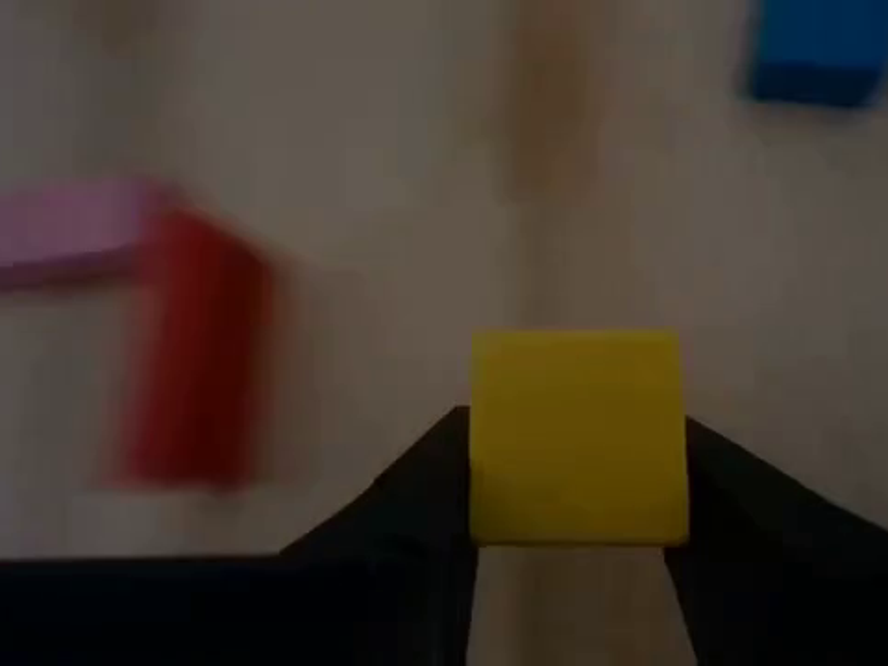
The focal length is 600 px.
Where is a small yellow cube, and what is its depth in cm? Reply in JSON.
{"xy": [579, 478], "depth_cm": 7.8}
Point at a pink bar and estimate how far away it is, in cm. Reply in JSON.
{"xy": [54, 234], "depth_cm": 16.8}
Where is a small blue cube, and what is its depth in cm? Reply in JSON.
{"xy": [822, 63], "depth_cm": 13.6}
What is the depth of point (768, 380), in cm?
13.4
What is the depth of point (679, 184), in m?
0.150
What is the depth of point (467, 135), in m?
0.165
